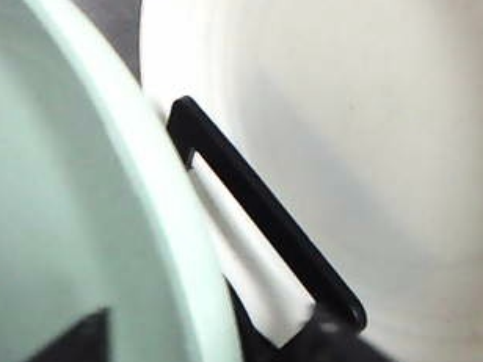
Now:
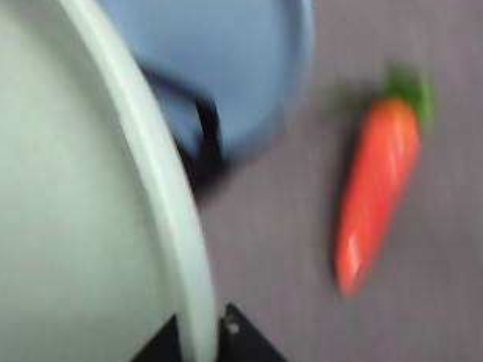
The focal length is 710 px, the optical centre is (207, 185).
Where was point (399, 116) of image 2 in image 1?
out of view
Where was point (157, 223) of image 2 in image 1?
moved
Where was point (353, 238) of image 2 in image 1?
out of view
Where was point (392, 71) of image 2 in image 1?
out of view
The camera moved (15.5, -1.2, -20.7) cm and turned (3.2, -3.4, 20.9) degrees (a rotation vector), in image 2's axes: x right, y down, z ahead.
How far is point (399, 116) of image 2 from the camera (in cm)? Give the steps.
Match in image 1: out of view, so can't triangulate
Depth by eye ~ 53.6 cm
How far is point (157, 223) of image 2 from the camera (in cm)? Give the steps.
Match in image 1: it moved, so can't triangulate
Depth by eye ~ 11.0 cm
